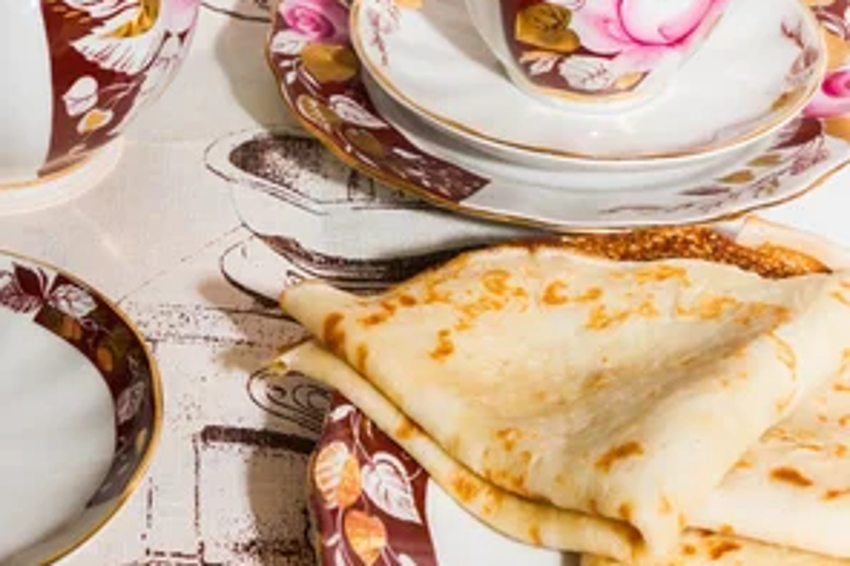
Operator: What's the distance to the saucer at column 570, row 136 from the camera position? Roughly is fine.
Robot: 869 millimeters from the camera.
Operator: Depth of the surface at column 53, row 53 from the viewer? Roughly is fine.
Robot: Roughly 848 millimeters from the viewpoint.
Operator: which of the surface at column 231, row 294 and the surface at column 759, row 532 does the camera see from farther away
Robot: The surface at column 231, row 294 is farther.
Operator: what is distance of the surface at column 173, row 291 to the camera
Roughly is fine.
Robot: Looks like 850 millimeters.
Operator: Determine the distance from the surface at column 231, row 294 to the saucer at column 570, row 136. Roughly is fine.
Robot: I get 111 millimeters.
